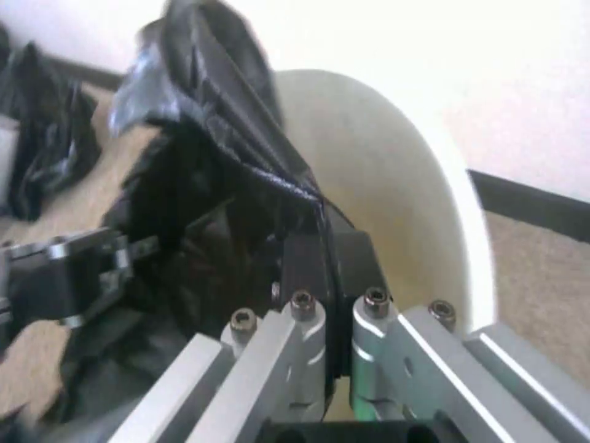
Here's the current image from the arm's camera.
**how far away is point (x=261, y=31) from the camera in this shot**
48.5 cm

